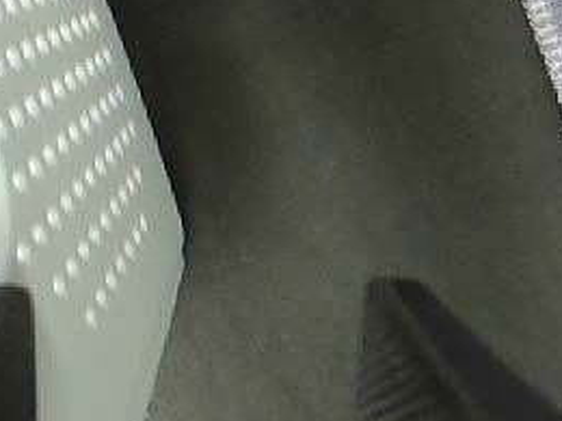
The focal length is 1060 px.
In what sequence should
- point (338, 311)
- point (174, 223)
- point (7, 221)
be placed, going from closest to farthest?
point (7, 221)
point (174, 223)
point (338, 311)

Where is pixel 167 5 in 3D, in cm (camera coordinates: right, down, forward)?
(-3.3, -6.0, 30.6)

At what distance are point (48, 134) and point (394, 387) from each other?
102mm

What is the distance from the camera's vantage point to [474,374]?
99mm

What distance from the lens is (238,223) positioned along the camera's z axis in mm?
323

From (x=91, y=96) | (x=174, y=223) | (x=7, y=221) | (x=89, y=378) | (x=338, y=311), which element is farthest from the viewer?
(x=338, y=311)

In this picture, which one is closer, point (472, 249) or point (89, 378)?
point (89, 378)

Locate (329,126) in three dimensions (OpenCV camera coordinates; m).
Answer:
(0.014, -0.025, 0.314)

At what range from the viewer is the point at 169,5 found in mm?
306

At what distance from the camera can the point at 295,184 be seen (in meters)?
0.32

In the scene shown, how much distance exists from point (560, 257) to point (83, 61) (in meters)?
0.16

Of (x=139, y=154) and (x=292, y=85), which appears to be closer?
(x=139, y=154)

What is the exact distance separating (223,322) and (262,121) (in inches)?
2.52

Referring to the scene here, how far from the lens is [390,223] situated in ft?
1.05

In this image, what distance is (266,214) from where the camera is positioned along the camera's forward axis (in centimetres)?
32.2

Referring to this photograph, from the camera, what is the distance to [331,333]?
0.33 metres

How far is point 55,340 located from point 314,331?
6.55 inches

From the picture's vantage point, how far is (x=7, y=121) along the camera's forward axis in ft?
0.55

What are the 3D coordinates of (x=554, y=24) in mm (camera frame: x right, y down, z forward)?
(76, -52, 301)

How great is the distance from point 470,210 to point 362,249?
33mm

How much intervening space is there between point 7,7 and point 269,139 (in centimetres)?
13.5

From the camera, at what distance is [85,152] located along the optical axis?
0.716 feet

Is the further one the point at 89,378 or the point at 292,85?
the point at 292,85
